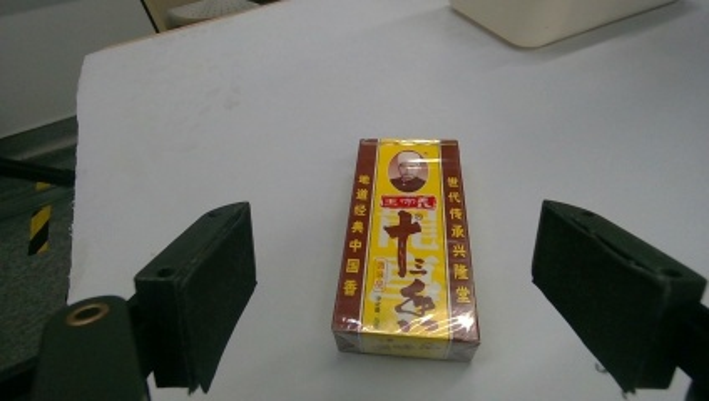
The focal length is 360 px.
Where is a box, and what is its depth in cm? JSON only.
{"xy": [405, 314], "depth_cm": 14.9}
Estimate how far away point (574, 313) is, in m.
0.08
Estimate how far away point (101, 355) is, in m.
0.05
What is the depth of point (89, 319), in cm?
6.1
